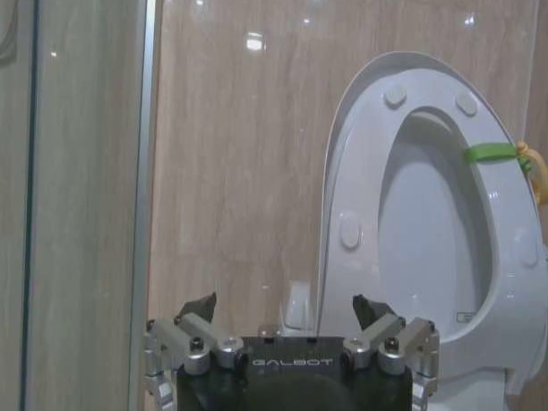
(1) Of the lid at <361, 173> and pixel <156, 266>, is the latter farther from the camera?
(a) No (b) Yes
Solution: b
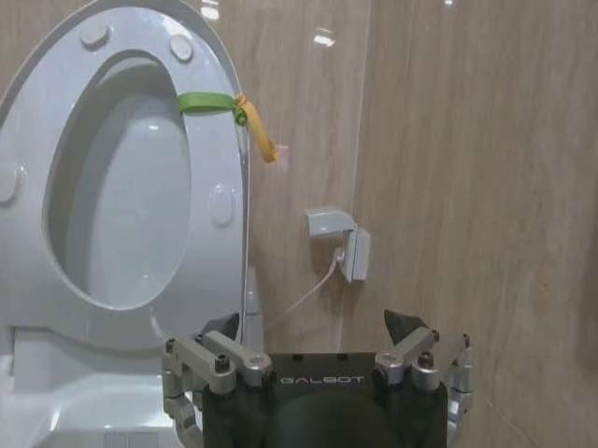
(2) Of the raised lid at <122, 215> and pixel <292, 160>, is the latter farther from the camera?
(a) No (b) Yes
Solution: b
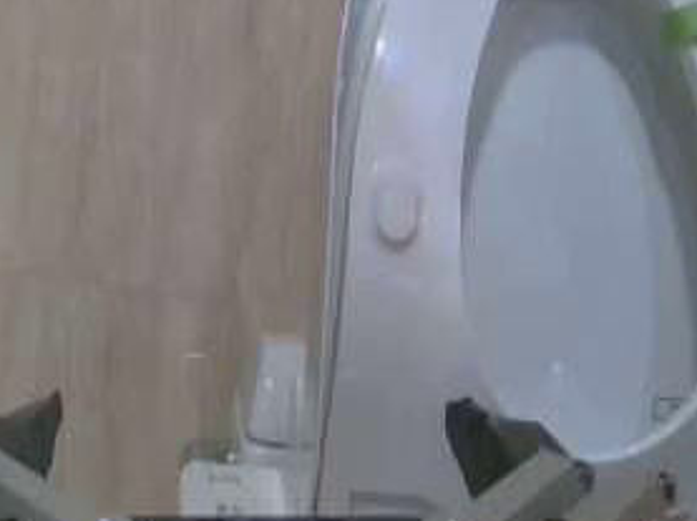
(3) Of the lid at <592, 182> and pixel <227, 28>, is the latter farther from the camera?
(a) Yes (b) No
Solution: a
